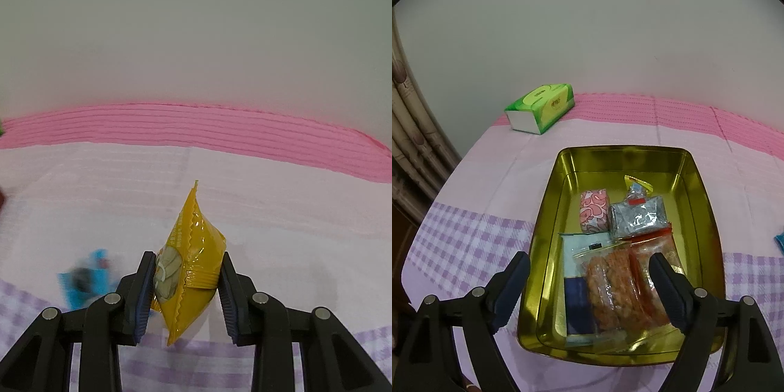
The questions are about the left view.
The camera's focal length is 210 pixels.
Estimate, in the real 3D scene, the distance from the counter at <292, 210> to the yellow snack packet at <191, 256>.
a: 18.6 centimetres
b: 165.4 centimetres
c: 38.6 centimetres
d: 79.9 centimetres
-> a
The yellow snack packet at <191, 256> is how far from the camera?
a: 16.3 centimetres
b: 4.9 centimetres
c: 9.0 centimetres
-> c
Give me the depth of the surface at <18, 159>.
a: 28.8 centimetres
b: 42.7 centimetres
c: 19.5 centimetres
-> a
